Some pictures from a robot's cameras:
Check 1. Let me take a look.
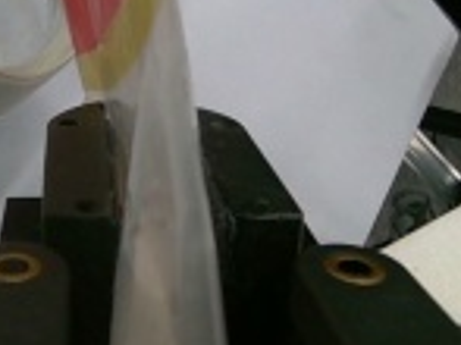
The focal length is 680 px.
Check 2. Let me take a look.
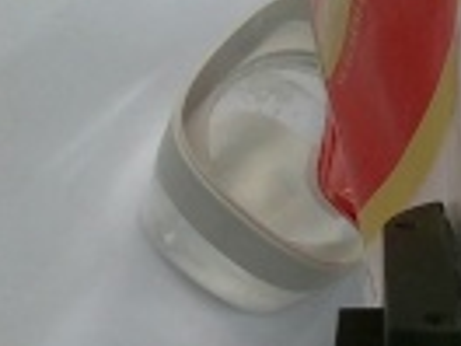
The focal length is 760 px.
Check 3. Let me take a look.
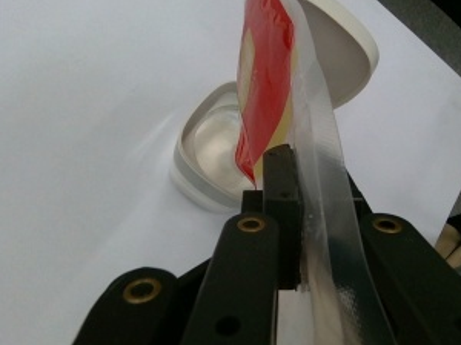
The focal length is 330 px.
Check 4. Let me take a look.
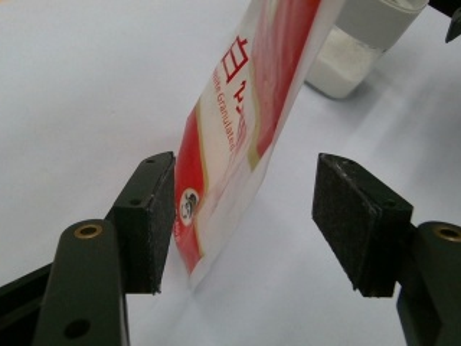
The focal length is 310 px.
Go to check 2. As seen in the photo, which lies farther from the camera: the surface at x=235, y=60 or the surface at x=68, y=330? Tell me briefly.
Farther: the surface at x=68, y=330
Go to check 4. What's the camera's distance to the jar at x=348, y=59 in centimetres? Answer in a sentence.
It's 29.1 cm away.
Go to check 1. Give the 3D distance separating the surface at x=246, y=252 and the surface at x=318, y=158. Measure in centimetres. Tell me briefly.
32.9 cm
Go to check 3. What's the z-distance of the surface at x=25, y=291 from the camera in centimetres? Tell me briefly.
Roughly 27.0 cm.
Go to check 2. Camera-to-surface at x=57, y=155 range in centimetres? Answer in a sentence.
It's about 30.6 cm away.
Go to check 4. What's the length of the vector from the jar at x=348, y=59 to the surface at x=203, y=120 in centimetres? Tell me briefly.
18.1 cm or so.
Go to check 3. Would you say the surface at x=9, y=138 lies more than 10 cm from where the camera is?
yes
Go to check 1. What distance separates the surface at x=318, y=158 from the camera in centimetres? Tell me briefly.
40.9 cm.
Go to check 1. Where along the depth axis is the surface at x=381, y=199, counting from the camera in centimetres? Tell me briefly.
Close to 43.6 cm.
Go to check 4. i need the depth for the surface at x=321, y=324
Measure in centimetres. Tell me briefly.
Around 21.2 cm.
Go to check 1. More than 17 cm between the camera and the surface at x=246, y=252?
no
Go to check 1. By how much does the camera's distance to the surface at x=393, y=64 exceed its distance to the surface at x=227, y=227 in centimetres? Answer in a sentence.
My estimate is 38.8 cm.
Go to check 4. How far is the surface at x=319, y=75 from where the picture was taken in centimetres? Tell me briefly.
About 31.5 cm from the camera.
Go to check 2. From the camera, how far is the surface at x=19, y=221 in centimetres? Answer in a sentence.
That's 29.7 cm.
